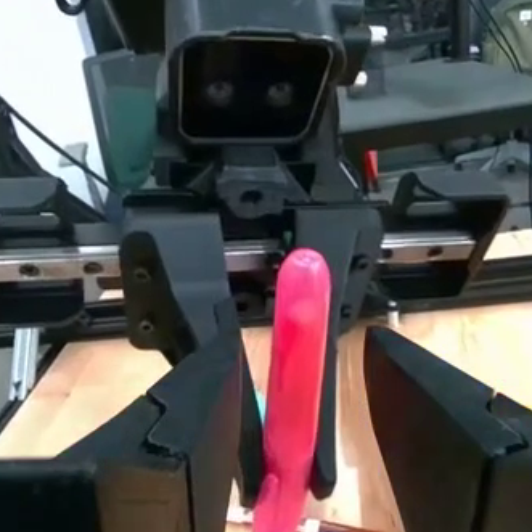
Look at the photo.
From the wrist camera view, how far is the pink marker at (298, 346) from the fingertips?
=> 0.014 meters.
